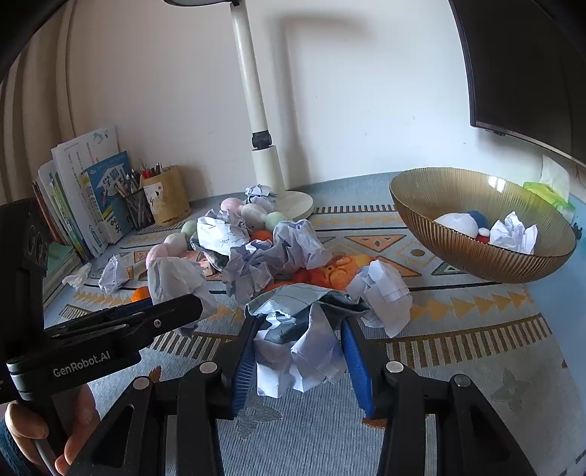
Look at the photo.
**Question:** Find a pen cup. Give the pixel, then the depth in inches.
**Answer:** (166,199), 18 in

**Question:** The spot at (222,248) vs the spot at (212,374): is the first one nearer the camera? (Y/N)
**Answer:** N

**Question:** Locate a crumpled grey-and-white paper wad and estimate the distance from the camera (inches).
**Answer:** (295,335), 4 in

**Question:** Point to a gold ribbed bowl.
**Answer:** (459,251)

